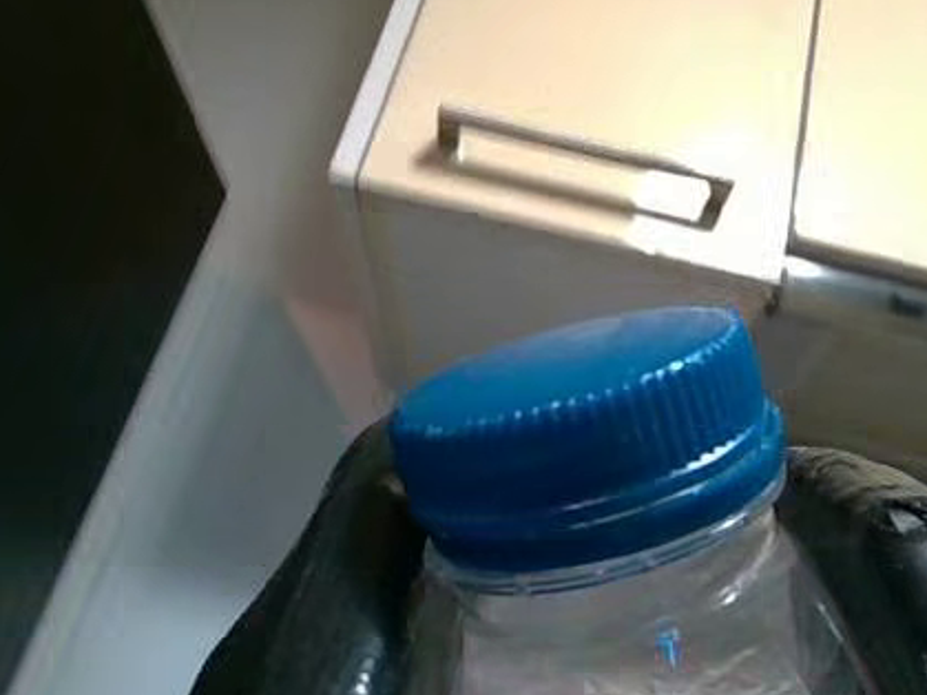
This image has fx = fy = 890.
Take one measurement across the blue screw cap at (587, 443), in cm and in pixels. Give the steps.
Actual size ~ 3.0 cm
Edges: (407, 489), (770, 398)
Size in pixels = sqrt((770 - 407)**2 + (489 - 398)**2) = 374 px
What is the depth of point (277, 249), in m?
0.85
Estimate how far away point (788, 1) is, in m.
0.62
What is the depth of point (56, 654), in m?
0.69
